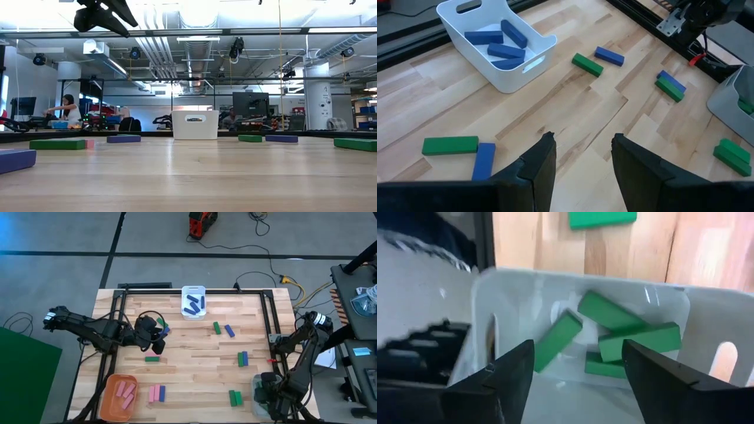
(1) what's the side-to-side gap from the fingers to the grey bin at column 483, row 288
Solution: Left by 6.9 cm.
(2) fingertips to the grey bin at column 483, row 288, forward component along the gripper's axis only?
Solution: Approximately 4.0 cm.
